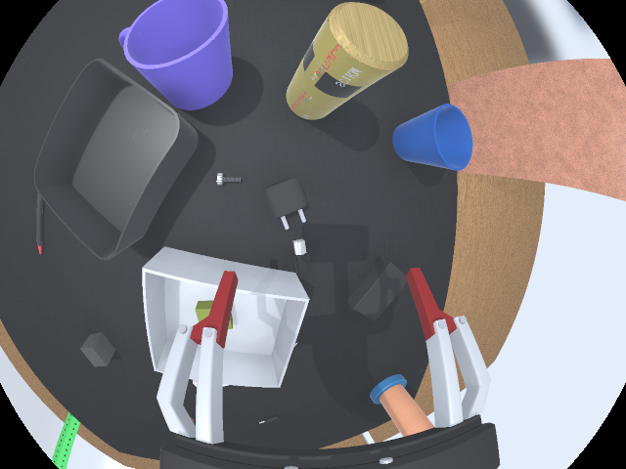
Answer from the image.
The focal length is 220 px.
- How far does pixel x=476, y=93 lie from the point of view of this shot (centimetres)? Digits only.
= 89.8
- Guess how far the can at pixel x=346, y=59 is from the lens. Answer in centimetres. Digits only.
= 8.7
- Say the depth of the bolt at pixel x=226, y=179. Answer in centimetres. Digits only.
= 19.3
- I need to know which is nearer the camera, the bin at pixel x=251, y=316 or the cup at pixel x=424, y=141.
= cup
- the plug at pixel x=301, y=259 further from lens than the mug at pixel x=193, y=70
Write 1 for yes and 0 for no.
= 1
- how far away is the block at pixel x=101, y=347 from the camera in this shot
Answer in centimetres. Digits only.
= 16.8
